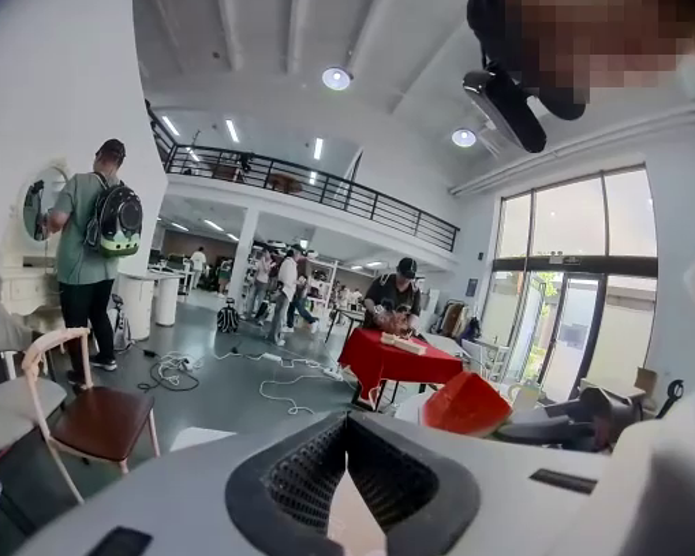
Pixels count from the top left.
depth margin pixel (463, 153) over pixel (534, 286): 1.9 m
greater camera distance (pixel (366, 256), pixel (494, 342)): Pixel (366, 256)
depth at pixel (169, 353): 1.7 m
pixel (366, 256) → pixel (534, 286) length: 4.6 m
front-most of pixel (239, 165), pixel (395, 176): Pixel (239, 165)
pixel (169, 353) distance from pixel (463, 153): 7.9 m
